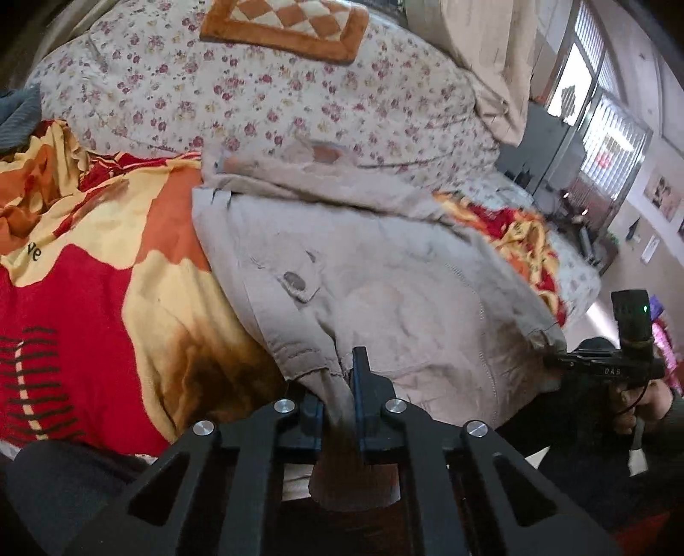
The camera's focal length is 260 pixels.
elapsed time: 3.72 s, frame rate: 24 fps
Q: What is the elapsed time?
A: The elapsed time is 3.72 s.
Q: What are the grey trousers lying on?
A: A colourful blanket on the bed
Q: Do you think the floral quilt at x=265, y=94 or the point at x=155, y=128 is closer to the camera?
A: the point at x=155, y=128
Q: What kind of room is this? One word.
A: Bedroom
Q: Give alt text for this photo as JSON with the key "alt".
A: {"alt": "A black gripper holds a piece of grey clothing over a bed with patterned covers."}
